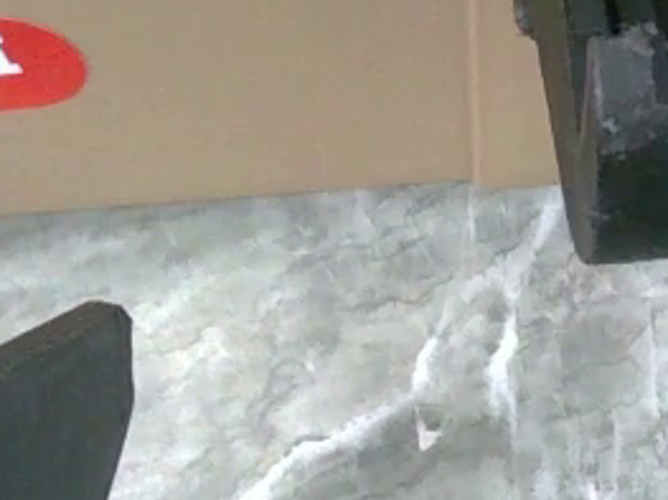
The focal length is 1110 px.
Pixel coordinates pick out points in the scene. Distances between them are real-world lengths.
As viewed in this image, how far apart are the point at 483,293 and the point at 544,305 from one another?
0.51 inches

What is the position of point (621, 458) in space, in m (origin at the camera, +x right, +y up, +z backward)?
(0.056, -0.040, -0.210)

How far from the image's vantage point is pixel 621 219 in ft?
0.246

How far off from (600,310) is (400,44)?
7.9cm

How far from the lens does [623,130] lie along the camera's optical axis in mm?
71

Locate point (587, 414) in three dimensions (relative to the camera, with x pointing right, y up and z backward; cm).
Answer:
(5.1, -3.3, -21.5)

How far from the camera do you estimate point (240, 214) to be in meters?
0.245

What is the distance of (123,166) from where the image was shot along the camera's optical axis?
0.219 meters

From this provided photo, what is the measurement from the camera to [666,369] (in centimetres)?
21.7

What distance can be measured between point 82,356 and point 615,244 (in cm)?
7.9

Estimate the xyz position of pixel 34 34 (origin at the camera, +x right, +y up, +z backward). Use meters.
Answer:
(-0.045, 0.033, -0.175)

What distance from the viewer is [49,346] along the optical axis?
0.131 meters

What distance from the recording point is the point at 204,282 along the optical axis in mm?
238

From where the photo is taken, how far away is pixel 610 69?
72 mm

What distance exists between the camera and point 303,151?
21.5 centimetres

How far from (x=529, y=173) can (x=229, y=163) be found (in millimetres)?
61
